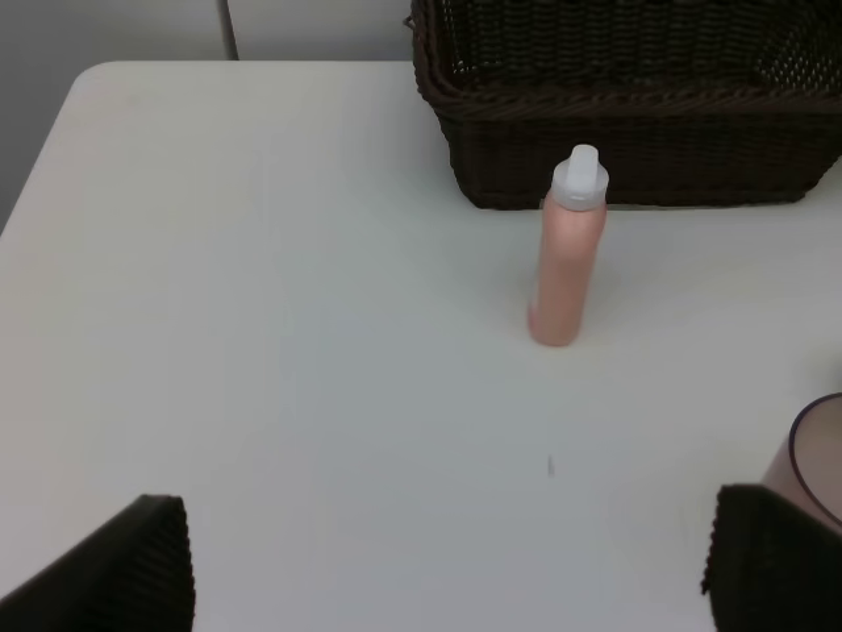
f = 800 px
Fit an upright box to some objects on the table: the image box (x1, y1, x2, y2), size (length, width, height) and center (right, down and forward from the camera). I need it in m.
- pink bottle: [529, 145, 609, 346]; [0.030, 0.028, 0.120]; [0.077, -0.030, 0.427] m

